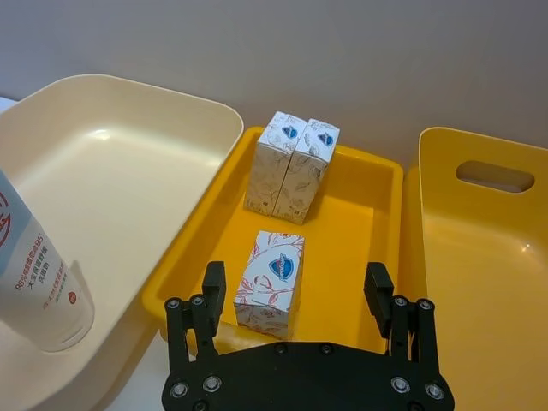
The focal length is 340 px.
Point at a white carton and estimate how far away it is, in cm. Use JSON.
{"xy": [276, 143], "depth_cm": 31.9}
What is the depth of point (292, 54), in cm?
34.5
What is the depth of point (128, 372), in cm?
26.4
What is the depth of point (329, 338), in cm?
30.0
